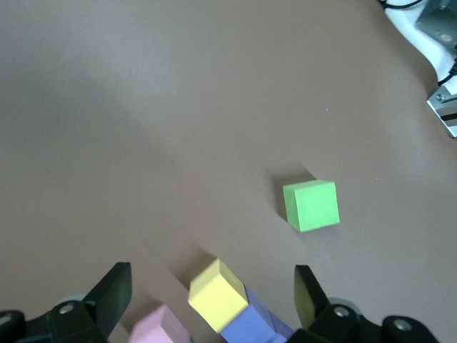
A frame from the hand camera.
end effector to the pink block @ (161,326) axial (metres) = 0.20
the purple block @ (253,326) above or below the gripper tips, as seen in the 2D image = below
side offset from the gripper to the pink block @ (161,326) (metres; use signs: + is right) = -0.09
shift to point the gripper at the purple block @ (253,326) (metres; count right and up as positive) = [+0.04, -0.17]
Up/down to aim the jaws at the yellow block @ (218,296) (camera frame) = down
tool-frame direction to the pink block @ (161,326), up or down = down
